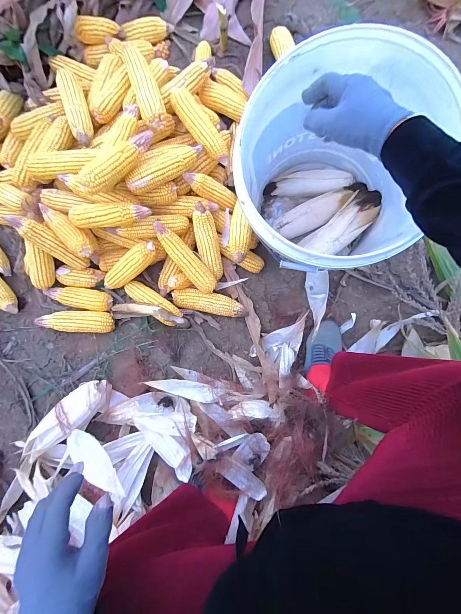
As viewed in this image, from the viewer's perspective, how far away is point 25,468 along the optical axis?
68.0 cm

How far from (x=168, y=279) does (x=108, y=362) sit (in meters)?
0.28

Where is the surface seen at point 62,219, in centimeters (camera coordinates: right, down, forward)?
(-38.3, -20.1, 62.9)

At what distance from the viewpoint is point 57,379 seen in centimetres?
73.1

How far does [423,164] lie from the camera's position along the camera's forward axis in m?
0.28

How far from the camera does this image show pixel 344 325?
2.353ft

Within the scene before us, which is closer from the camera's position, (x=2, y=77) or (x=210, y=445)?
(x=210, y=445)

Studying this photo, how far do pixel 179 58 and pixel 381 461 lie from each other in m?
1.09

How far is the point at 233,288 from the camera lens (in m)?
0.73

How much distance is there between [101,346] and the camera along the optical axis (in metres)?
0.75

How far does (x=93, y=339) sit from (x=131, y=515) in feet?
1.42

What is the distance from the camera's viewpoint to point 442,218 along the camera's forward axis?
28.7cm

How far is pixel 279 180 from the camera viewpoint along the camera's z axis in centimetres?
70.6

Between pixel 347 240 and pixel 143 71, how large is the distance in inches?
23.64

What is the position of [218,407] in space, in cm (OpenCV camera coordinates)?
(-3.0, 24.7, 67.8)

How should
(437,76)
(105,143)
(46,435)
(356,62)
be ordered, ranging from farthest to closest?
(46,435)
(105,143)
(356,62)
(437,76)

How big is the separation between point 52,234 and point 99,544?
618 mm

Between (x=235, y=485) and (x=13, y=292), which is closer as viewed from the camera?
(x=235, y=485)

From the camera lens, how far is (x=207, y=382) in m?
0.70

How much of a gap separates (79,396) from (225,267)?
490 mm

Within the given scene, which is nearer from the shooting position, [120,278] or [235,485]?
[235,485]

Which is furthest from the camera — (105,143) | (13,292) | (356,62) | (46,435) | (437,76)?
(13,292)

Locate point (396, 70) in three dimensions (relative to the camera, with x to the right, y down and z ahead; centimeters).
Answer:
(23.3, -33.4, 38.7)
